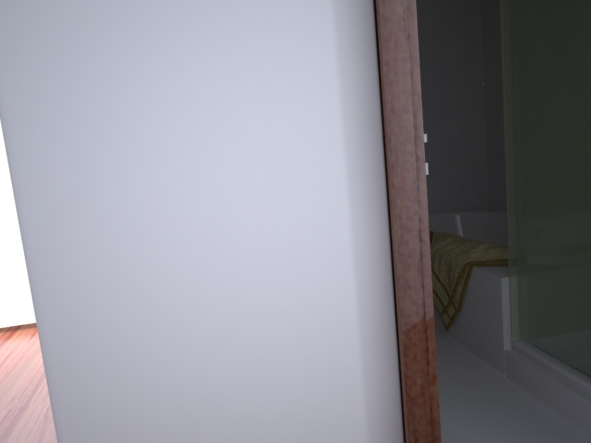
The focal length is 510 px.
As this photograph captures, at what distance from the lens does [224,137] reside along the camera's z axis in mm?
1031

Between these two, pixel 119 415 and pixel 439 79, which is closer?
pixel 119 415

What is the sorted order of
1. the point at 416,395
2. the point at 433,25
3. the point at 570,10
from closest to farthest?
the point at 416,395
the point at 570,10
the point at 433,25

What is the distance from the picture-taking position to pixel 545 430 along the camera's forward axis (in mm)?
1847

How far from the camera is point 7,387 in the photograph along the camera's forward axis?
2646mm

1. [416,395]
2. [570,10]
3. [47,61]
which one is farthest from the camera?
[570,10]

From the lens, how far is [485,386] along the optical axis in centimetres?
220

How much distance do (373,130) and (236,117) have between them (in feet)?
0.95

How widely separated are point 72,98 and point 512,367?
6.66 ft

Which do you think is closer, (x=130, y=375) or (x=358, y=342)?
(x=130, y=375)

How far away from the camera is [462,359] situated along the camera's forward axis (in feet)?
8.13

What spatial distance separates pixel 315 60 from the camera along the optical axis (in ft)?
3.44

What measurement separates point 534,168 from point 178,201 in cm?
152

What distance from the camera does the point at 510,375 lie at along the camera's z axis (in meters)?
2.23

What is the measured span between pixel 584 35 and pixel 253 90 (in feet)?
4.14

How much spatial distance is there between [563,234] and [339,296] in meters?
1.18

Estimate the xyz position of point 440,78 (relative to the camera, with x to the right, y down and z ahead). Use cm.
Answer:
(110, -109, 390)

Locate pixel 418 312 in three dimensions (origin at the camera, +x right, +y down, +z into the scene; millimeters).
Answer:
(267, 198, 1108)

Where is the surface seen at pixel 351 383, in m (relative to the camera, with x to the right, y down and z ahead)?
(0.13, 0.37, 1.16)

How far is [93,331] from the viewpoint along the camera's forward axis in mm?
1026

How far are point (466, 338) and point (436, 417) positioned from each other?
4.99 feet

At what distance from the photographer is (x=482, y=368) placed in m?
2.37

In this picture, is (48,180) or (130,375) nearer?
(48,180)
